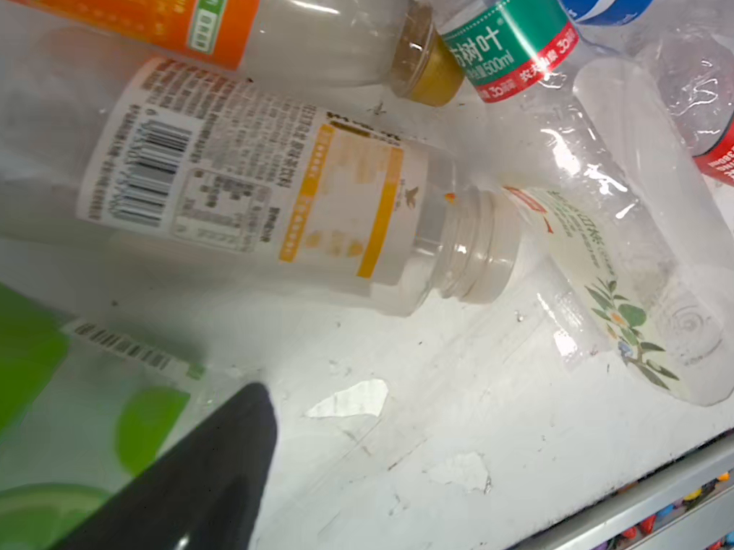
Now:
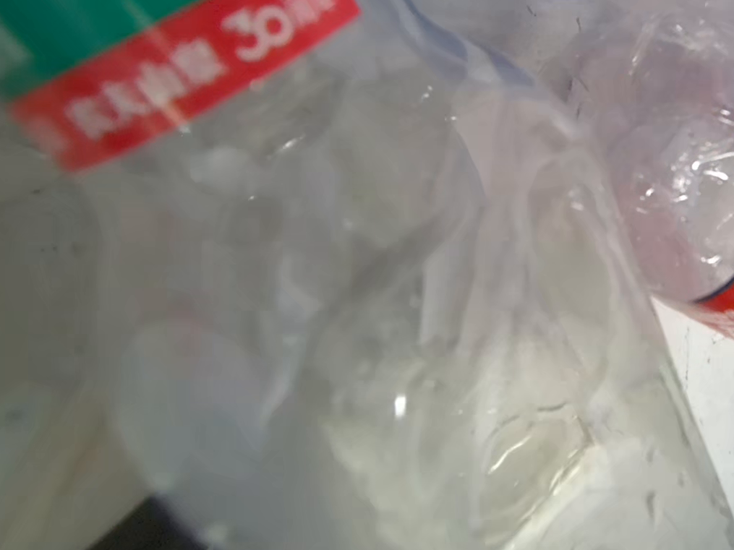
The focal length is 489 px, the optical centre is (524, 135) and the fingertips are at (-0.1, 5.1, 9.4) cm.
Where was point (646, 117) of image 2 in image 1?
[670, 71]
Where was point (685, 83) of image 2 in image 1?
[684, 53]
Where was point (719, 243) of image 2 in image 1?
[712, 122]
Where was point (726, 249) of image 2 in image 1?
[716, 125]
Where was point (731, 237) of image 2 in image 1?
[717, 119]
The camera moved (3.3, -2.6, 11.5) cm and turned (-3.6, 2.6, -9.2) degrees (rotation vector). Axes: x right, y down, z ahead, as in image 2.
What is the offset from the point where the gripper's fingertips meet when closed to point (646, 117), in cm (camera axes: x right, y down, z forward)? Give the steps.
Match in image 1: (670, 71)
Lens distortion: small, but non-square pixels can throw off triangulation
Estimated depth ≈ 9.5 cm
Right of the camera = (x - centre x) · depth / focal length = (646 - 524) · 9.5 / 489 = 2.4 cm
Down from the camera = (y - centre y) · depth / focal length = (117 - 135) · 9.5 / 489 = -0.3 cm
From the fingertips = (right, down, depth) - fingertips = (2.4, -0.3, 9.5) - (-0.1, 5.1, 9.4) = (2.5, -5.4, 0.1) cm
If I closed now, would that point be between the fingertips? no
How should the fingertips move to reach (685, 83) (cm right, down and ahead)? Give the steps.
Match in image 1: (684, 53)
Lens distortion: small, but non-square pixels can throw off triangulation
Estimated depth ≈ 9.8 cm
Right of the camera = (x - centre x) · depth / focal length = (685 - 524) · 9.8 / 489 = 3.2 cm
Down from the camera = (y - centre y) · depth / focal length = (83 - 135) · 9.8 / 489 = -1.0 cm
From the fingertips = (right, down, depth) - fingertips = (3.2, -1.0, 9.8) - (-0.1, 5.1, 9.4) = (3.3, -6.1, 0.4) cm
If I closed now, would that point be between the fingertips? no
